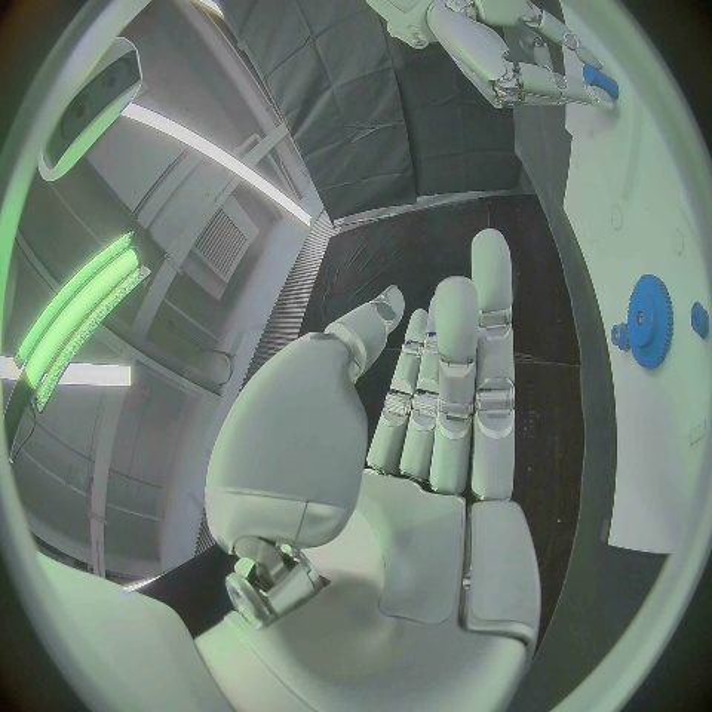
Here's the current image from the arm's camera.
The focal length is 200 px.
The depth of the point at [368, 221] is 1.23 m.
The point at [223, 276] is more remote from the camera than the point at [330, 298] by 0.42 m.
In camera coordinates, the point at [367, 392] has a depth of 0.78 m.
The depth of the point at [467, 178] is 0.83 m.
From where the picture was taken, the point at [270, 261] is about 1.83 m away.
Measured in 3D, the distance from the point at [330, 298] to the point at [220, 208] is 1.40 m.
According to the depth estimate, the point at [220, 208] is 1.38 m from the camera.
